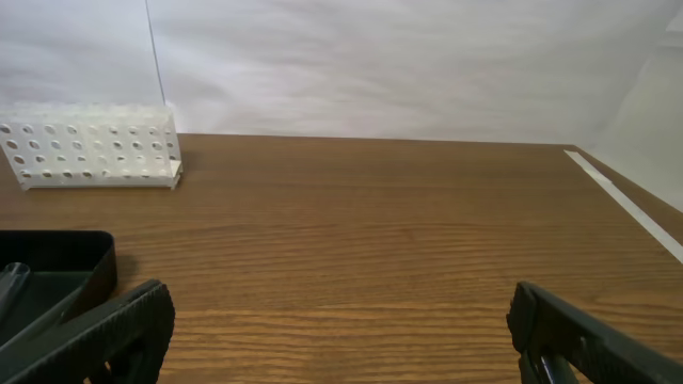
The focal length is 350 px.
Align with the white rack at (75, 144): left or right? I'm going with left.
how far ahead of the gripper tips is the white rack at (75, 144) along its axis About 28.5 cm.
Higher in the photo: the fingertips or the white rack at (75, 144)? In the photo, the white rack at (75, 144) appears higher than the fingertips.
